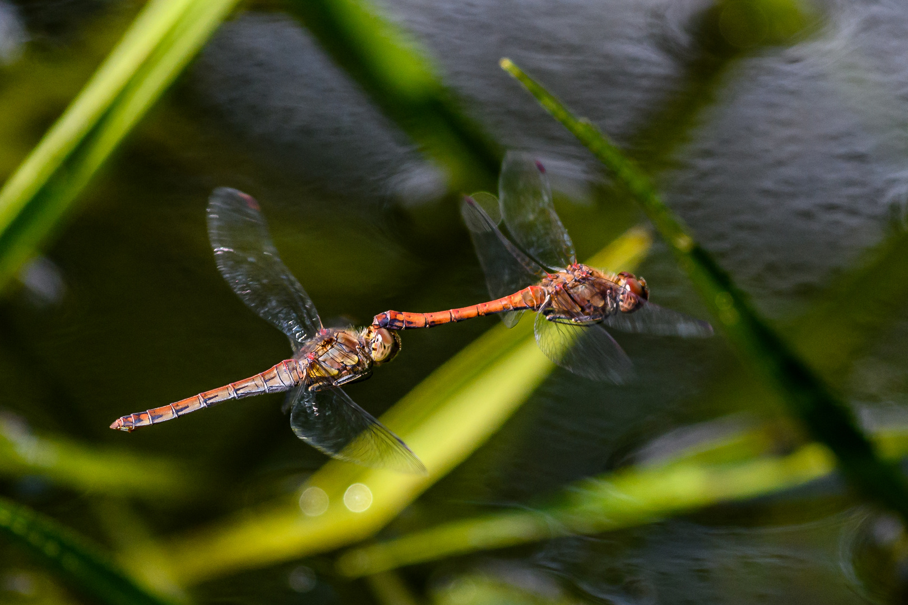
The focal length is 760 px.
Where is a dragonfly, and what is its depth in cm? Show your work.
Position in the image: (552, 282)
Edges: (462, 214), (704, 336)
Apparent span = √((704 − 462)² + (336 − 214)²) = 271 px
True span ≈ 3.5 cm
Depth = focal length × true span / apparent span = 760 × 3.5 / 271 = 9.8 cm
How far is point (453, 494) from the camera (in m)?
0.14
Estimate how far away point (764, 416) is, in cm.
13.5
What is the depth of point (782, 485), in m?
0.12
